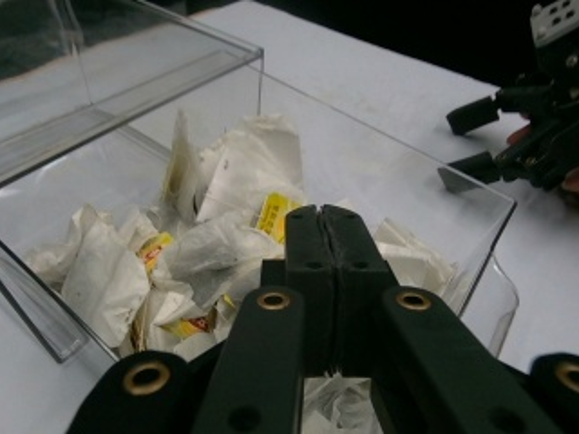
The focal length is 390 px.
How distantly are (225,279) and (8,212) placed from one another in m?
0.179

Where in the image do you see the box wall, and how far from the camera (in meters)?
[404, 152], 0.179 meters

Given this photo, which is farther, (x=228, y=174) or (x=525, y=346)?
(x=525, y=346)

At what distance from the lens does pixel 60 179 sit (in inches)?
10.89

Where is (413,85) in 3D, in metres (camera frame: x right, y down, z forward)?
(0.136, -0.144, 0.433)

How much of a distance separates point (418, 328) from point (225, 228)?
115 millimetres

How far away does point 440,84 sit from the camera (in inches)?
17.48

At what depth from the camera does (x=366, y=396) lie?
0.142 meters

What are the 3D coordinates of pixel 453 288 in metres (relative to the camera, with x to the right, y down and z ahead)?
(0.072, 0.032, 0.175)

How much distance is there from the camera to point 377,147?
18.7 cm

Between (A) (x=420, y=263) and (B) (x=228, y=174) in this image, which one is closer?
(A) (x=420, y=263)

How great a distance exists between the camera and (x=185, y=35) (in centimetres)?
22.3

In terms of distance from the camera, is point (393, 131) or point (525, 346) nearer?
point (525, 346)

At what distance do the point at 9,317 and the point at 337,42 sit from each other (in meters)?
0.449

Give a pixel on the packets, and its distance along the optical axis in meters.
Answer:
[243, 181], 0.194 meters

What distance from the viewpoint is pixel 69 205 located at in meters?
0.261

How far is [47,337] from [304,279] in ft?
0.496

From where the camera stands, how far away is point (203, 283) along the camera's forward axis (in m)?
0.167

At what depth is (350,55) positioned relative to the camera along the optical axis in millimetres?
473
